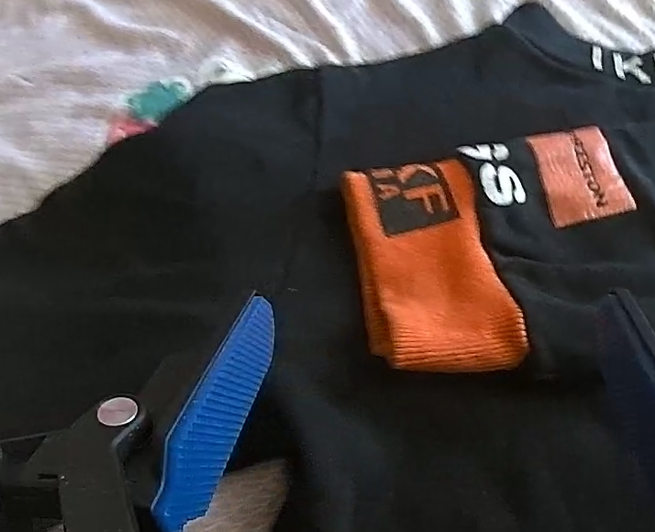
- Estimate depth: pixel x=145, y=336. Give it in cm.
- 19.1 centimeters.
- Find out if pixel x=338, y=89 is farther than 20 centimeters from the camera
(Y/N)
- Y.
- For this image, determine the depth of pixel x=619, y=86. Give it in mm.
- 254 millimeters.
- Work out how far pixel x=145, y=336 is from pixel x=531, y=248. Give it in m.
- 0.149 meters.
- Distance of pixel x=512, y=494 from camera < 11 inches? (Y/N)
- Y.
